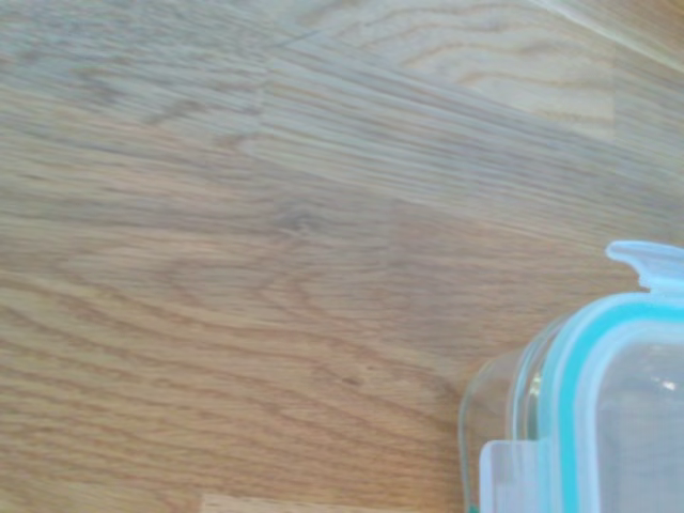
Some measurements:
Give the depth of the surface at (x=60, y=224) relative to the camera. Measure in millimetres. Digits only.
176

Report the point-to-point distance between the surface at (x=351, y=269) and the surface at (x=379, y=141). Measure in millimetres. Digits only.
48

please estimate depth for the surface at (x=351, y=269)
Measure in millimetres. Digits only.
211

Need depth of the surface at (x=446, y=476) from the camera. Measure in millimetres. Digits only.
211

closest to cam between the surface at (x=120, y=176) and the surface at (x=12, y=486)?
surface at (x=12, y=486)

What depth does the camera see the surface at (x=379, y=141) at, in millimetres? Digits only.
225

